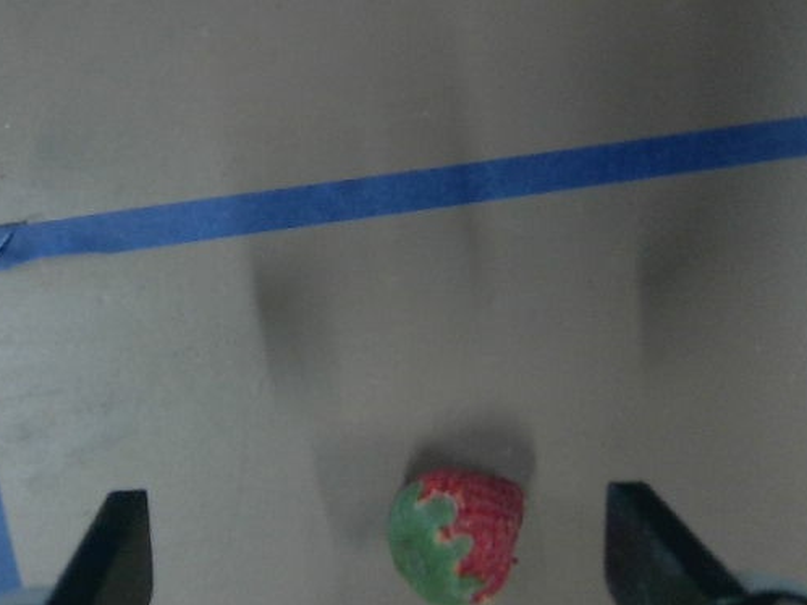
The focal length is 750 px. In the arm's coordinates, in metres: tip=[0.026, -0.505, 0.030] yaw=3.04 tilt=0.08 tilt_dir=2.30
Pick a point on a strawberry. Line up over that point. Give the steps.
Strawberry: pixel (455, 521)
Going straight down, the gripper lands at: (355, 432)
Gap right in the image ~ 0.020 m
Gap up in the image ~ -0.012 m
Image right, in the arm's axes = (cos(yaw), sin(yaw)) = (cos(3.04), sin(3.04)) = (-0.995, 0.101)
Image up, in the arm's axes = (-sin(yaw), cos(yaw)) = (-0.101, -0.995)
Move = gap right * image right + gap up * image up = 0.020 * (-0.995, 0.101) + (-0.012) * (-0.101, -0.995) = (-0.019, 0.014) m
Goal = tip + move = (0.026, -0.505) + (-0.019, 0.014) = (0.007, -0.491) m
Distance to move = sqrt((-0.019)**2 + 0.014**2) = 0.024 m
Lined up before moving (within 0.02 m)? 0.024 >= 0.02, so no
